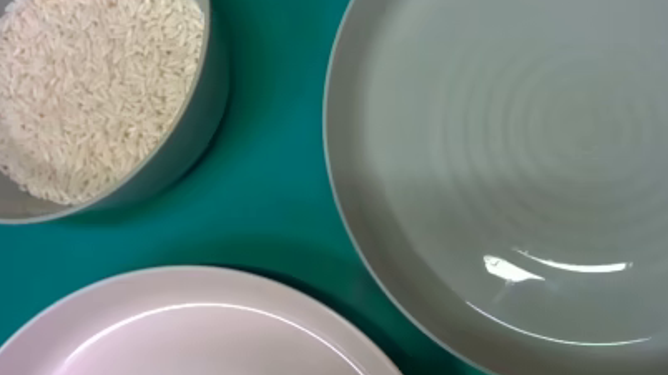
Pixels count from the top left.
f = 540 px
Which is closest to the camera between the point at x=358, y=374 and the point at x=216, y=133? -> the point at x=358, y=374
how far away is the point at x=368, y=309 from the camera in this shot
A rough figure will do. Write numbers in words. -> eight inches
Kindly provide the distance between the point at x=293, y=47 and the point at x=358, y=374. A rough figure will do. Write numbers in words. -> five inches
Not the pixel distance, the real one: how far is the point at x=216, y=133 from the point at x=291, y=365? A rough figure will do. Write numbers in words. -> four inches
